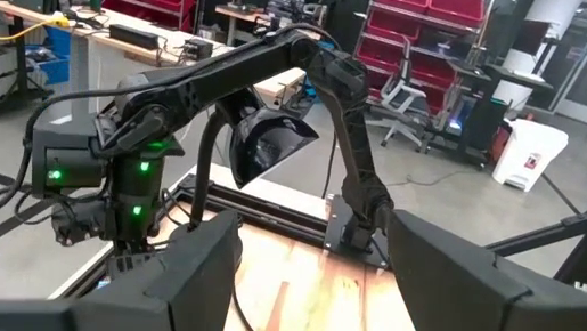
Roughly how far is point (220, 73) from point (300, 9) in the actual scene? In m, please. Roughly is fine. -> Approx. 4.5 meters.
Roughly how far is point (163, 112) from point (68, 110) in the actual scene? In m, please. Roughly is fine. -> Approx. 3.0 meters.
Roughly how far is point (319, 175) from point (31, 9) in the actual scene? In m, please. Roughly is fine. -> Approx. 2.2 meters.
Which is the far one, point (163, 112) or point (319, 175)? -> Point (319, 175).
